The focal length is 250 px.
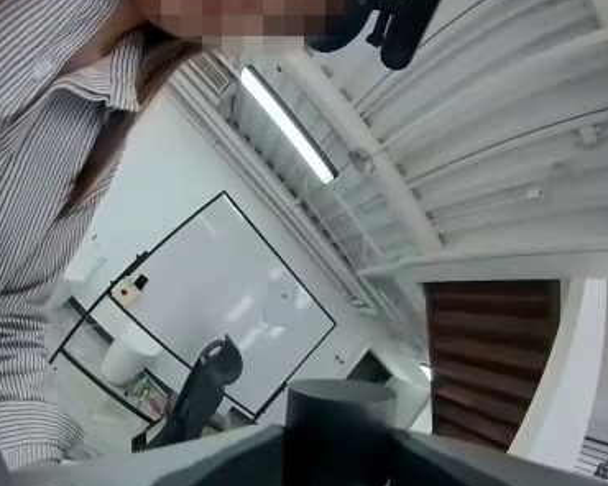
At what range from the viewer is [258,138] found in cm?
316.3

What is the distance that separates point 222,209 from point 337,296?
7.868 ft

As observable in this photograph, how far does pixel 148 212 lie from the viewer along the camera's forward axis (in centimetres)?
275.4

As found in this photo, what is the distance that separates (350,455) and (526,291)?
6.769ft

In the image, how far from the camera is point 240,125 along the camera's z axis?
325.8 centimetres

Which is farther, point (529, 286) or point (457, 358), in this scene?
point (457, 358)

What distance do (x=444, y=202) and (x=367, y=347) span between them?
2.587m

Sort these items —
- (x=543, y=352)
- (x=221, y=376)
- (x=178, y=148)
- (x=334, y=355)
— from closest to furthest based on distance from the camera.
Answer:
(x=221, y=376) < (x=543, y=352) < (x=178, y=148) < (x=334, y=355)

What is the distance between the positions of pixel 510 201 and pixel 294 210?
2253 mm

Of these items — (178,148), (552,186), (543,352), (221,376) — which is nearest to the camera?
(221,376)

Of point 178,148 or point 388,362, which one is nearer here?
point 178,148

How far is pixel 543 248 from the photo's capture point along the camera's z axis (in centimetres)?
110.0

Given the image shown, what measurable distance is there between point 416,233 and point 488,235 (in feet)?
1.917

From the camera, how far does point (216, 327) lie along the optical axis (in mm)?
1422

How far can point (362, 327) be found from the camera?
356.6 cm

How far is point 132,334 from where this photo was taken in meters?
2.065

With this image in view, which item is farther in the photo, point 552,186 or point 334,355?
point 334,355

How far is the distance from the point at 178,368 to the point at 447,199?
127.85 inches

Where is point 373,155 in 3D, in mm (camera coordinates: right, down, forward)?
(485, -648, 1774)

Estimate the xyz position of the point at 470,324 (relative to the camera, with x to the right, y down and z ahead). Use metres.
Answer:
(1.478, 0.662, 1.822)

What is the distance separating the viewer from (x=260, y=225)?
324.3 cm

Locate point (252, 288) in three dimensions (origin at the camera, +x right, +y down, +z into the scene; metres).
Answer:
(-0.328, 0.275, 1.544)

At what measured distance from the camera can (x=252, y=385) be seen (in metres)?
1.452
